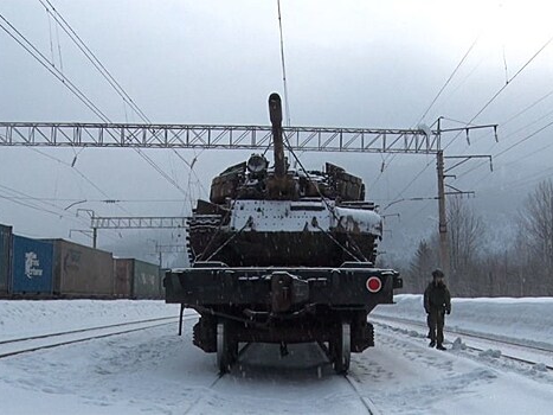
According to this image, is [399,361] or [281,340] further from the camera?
[399,361]

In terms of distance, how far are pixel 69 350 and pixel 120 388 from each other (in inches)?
146

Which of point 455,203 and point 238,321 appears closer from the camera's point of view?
point 238,321

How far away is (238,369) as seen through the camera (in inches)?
408

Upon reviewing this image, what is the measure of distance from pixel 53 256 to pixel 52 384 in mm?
27841

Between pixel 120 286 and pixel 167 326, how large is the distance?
29199mm

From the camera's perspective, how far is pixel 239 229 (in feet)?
32.0

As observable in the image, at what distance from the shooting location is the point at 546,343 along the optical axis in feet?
53.5

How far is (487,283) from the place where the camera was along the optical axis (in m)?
68.1

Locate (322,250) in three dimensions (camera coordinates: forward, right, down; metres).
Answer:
(9.83, 0.66, 0.62)

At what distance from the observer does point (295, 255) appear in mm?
9848

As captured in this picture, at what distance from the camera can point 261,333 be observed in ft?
30.2

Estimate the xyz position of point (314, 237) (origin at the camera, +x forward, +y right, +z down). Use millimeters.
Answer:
(9719, 538, 428)

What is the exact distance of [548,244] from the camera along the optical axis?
49.6 m

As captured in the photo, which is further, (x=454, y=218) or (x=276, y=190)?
(x=454, y=218)

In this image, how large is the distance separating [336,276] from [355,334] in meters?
1.34

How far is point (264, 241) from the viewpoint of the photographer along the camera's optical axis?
9793mm

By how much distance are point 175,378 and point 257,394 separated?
57.9 inches

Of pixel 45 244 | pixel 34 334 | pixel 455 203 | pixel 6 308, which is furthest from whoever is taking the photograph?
pixel 455 203

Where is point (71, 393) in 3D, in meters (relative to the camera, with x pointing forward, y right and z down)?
(7.59, -2.25, 2.04)

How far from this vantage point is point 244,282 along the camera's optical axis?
8.56 meters

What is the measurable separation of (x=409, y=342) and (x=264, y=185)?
7.42m

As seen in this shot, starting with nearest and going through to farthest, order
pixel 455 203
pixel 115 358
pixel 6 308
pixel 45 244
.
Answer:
pixel 115 358 < pixel 6 308 < pixel 45 244 < pixel 455 203
